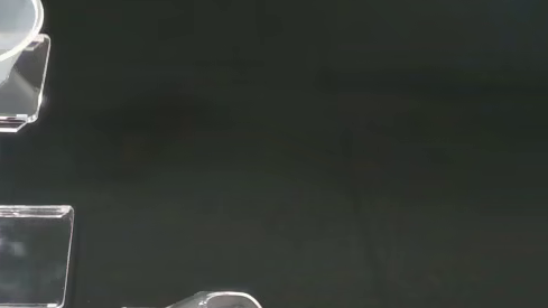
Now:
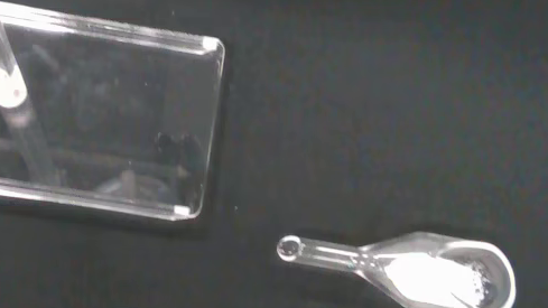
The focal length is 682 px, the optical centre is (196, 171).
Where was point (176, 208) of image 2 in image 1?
[48, 306]
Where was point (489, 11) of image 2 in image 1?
[238, 171]
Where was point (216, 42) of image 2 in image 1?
[69, 207]
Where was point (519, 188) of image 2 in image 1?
[267, 265]
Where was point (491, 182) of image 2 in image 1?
[249, 264]
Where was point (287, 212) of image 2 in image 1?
[121, 299]
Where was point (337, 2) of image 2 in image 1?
[145, 178]
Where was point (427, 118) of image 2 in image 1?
[206, 233]
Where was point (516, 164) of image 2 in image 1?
[263, 252]
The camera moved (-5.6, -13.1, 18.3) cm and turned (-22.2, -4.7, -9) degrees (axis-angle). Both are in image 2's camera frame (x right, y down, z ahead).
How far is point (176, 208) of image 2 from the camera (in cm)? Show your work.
Same point in image 1: (48, 306)
Lens distortion: small
Without the rotation = (48, 306) rotated by (22.2, 4.7, 9) degrees = (107, 19)
Disparity in y = 19 - 208 = -189 px
Pixels from centre = 19 - 171 = -152 px
Depth = (focal length · move down - pixels from centre · move ahead) / disparity = (682 · (-13.1) - (-152) · 18.3) / (-189) = (-8934.2 - (-2781.6)) / (-189) = -6152.6 / (-189) = 32.6 cm
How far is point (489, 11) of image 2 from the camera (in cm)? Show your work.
Same point in image 1: (238, 171)
Lens distortion: small
Without the rotation = (238, 171) rotated by (22.2, 4.7, 9) degrees = (322, -95)
Disparity in x = 322 - 489 = -167 px
Pixels from centre = 322 - 196 = 126 px
Depth = (focal length · move right - pixels from centre · move ahead) / disparity = (682 · (-5.6) - 126 · 18.3) / (-167) = (-3819.2 - 2305.8) / (-167) = -6125 / (-167) = 36.7 cm
